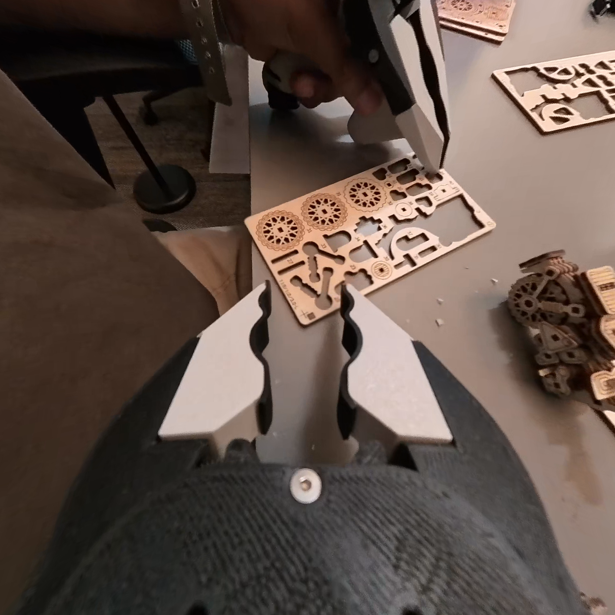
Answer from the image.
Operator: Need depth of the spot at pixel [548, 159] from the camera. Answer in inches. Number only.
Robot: 8.9
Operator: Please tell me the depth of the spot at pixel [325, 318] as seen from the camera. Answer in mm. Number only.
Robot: 166
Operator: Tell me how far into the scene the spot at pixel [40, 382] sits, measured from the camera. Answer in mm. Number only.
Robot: 116
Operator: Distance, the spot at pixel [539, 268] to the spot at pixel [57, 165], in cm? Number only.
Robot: 29.1
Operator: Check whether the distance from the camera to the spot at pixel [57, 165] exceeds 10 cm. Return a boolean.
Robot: true
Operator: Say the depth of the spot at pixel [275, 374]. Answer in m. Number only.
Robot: 0.153
